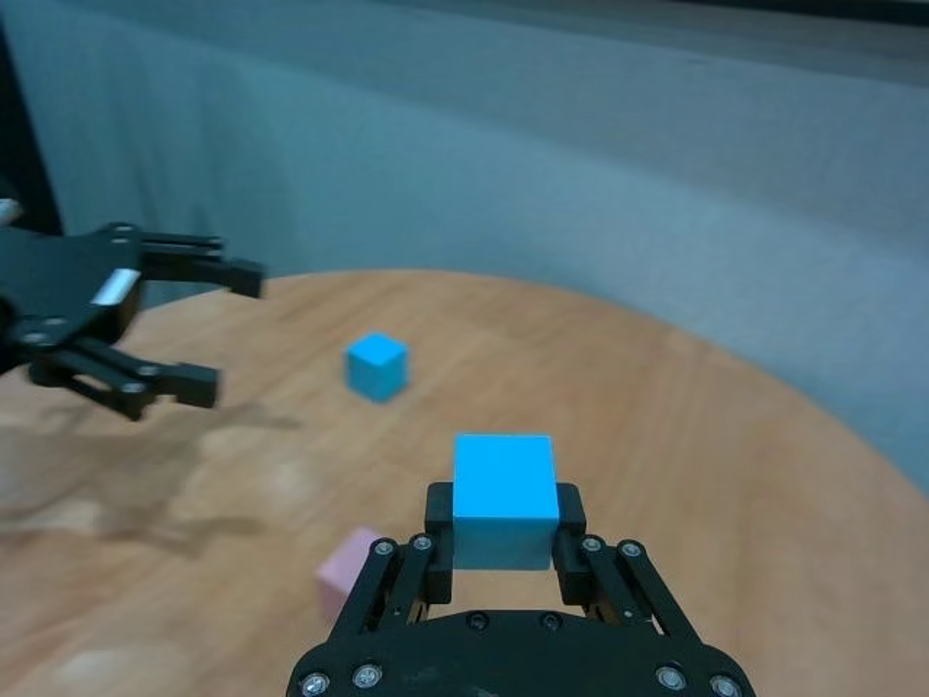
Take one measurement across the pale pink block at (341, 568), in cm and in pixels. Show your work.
Real size ≈ 3.7 cm
Opposite edges: (320, 607), (364, 529)
Size in pixels = √((364 − 320)² + (607 − 529)²) = 90 px
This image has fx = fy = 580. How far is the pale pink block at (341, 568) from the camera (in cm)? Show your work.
Distance from the camera = focal length × real size ÷ size in pixels = 580 × 3.7 ÷ 90 = 23.8 cm
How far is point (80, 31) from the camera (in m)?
1.25
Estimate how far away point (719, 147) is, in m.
0.42
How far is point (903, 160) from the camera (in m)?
0.35
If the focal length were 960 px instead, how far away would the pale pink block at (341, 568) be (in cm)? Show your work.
Distance from the camera = focal length × real size ÷ size in pixels = 960 × 3.7 ÷ 90 = 39.5 cm
